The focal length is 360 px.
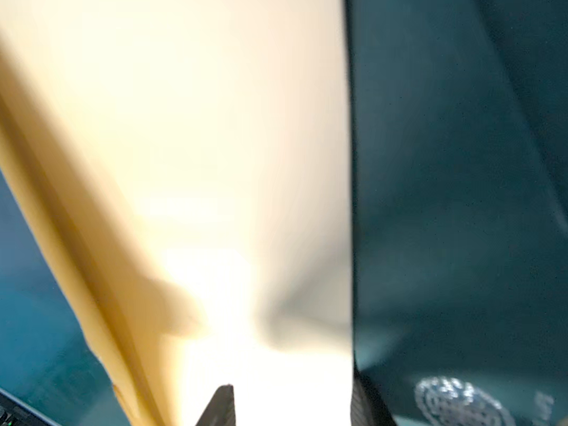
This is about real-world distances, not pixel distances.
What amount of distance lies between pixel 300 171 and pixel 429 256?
2.9 centimetres

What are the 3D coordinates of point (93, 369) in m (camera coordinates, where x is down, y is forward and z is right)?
(0.086, 0.212, -0.112)

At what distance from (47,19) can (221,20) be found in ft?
0.149

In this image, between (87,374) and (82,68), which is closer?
(82,68)

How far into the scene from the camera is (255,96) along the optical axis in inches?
2.64

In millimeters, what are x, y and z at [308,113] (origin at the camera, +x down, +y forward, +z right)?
(-17, 64, 4)

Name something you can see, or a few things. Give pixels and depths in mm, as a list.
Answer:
- dark green envelope [492,239]: 60 mm

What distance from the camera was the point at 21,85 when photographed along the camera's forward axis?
0.312ft

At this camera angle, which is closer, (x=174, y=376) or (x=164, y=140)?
(x=164, y=140)

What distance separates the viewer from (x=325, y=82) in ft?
0.196

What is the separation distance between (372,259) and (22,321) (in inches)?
9.91

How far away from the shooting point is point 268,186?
0.254ft

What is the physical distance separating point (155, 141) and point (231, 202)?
0.90 inches

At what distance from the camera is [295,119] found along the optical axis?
66 millimetres

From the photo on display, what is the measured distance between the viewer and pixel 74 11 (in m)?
0.074

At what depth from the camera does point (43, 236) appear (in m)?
0.133

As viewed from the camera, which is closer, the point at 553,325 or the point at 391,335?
the point at 553,325

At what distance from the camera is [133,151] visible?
0.297ft
